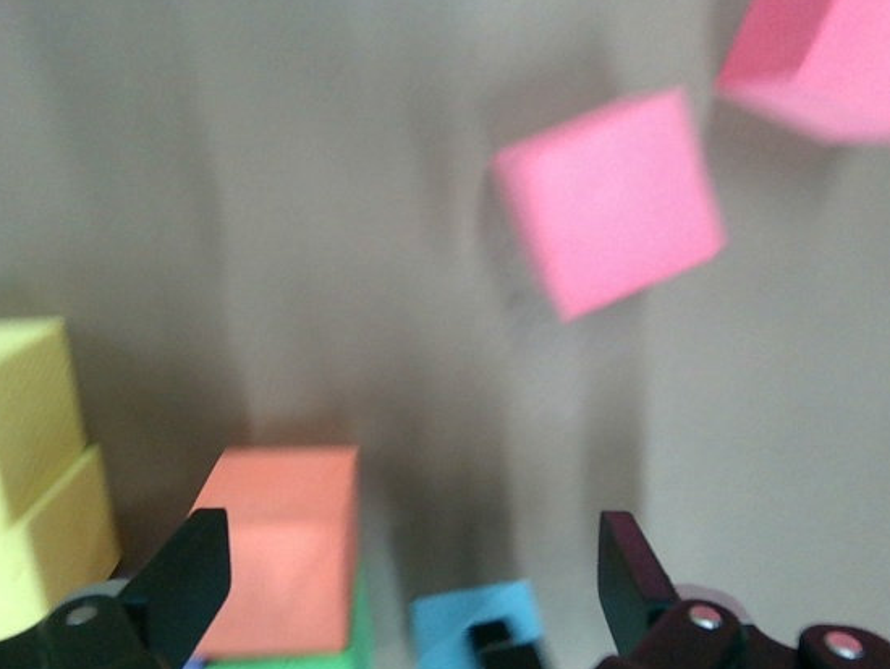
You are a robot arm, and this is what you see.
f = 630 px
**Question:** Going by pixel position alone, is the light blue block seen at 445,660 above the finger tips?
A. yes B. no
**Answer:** B

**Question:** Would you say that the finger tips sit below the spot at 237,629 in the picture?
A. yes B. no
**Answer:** B

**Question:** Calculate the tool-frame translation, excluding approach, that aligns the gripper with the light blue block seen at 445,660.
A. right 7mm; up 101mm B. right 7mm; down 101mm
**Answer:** B

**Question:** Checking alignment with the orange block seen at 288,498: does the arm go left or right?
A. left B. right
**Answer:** A

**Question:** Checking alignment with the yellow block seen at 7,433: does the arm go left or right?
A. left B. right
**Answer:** A

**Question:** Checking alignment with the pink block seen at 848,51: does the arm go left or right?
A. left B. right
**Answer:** B

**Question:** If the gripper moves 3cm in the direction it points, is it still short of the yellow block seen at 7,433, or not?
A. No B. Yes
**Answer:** B

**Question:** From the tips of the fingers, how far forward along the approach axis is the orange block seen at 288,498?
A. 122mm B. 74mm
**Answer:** B

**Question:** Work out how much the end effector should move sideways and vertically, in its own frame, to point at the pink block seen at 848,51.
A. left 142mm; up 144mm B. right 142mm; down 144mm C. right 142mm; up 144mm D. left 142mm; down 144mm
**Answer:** C

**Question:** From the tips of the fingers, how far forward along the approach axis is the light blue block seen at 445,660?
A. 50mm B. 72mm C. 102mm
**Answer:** C

